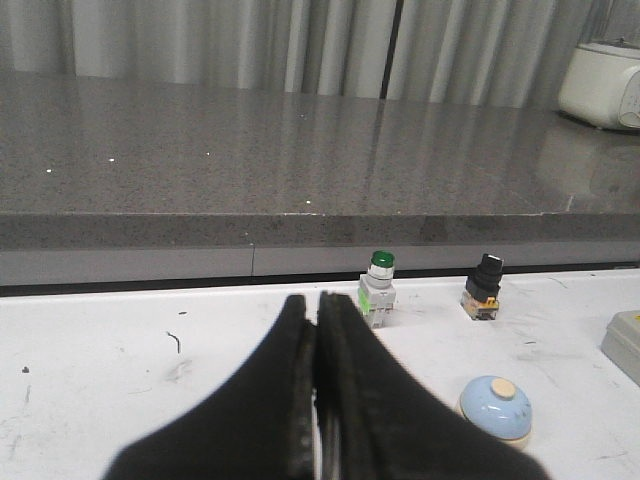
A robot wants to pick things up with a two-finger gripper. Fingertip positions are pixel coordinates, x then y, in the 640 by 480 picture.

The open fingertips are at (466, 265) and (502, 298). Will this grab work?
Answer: Yes

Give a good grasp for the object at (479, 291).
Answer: [[458, 281], [515, 282]]

